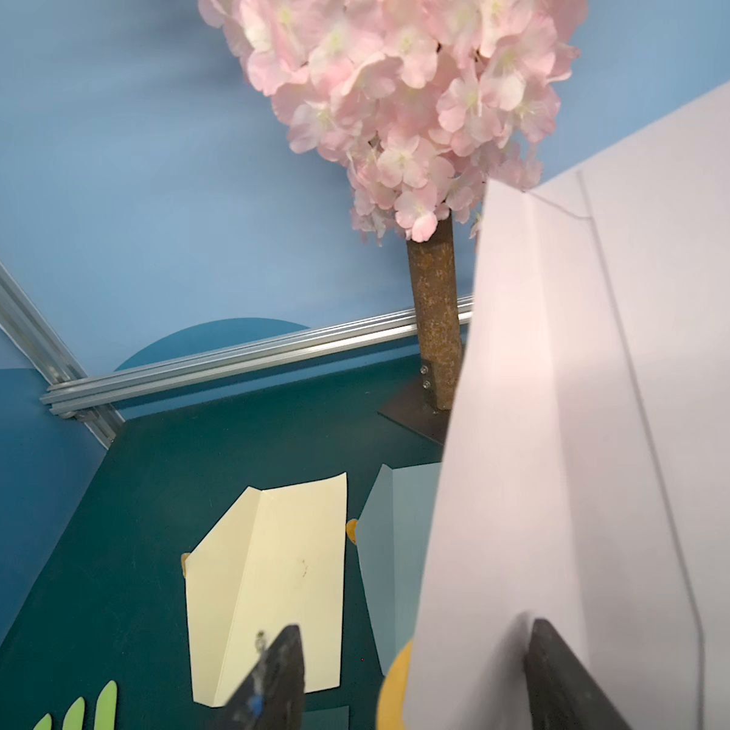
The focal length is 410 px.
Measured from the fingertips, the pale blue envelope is 339 mm away.
